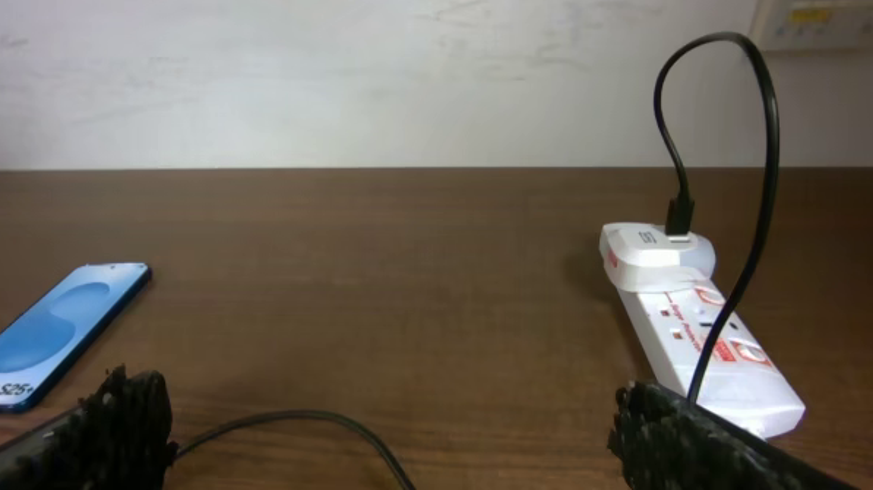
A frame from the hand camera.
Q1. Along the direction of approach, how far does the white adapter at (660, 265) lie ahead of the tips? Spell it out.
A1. Twenty-two centimetres

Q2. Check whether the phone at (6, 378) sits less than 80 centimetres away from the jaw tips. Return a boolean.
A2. True

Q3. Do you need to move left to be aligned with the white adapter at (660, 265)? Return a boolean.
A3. False

